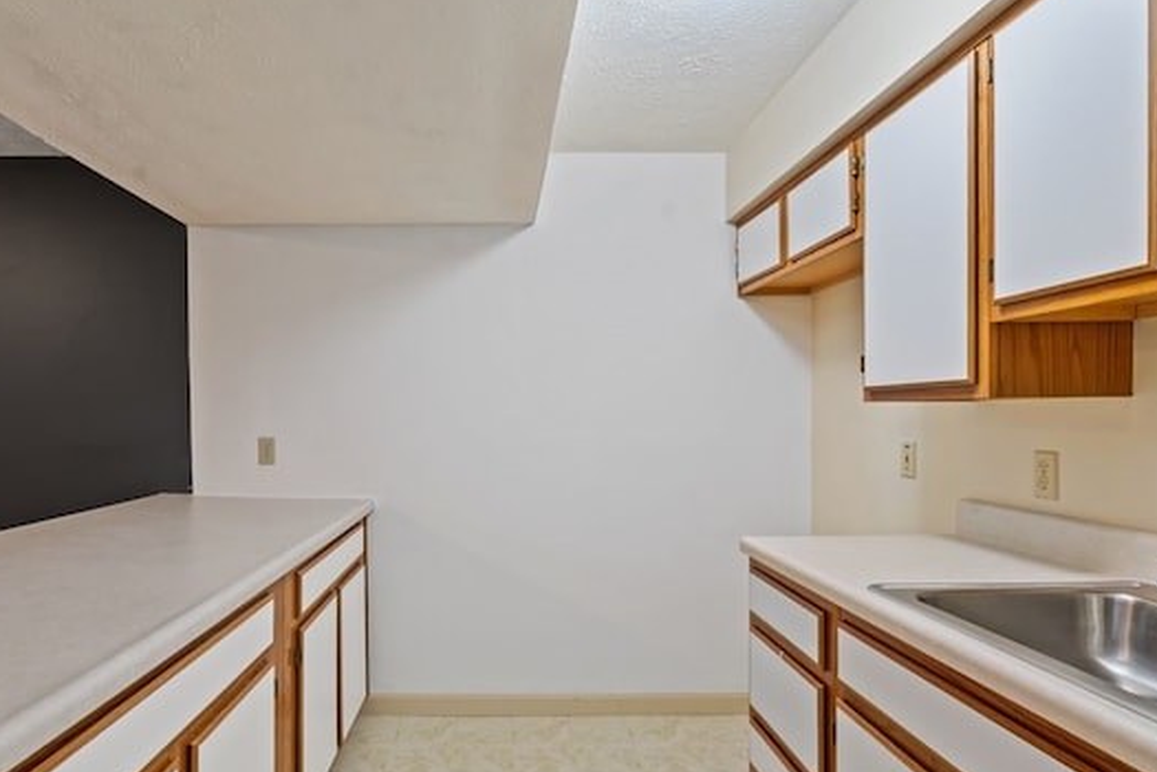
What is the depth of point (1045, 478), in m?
1.597
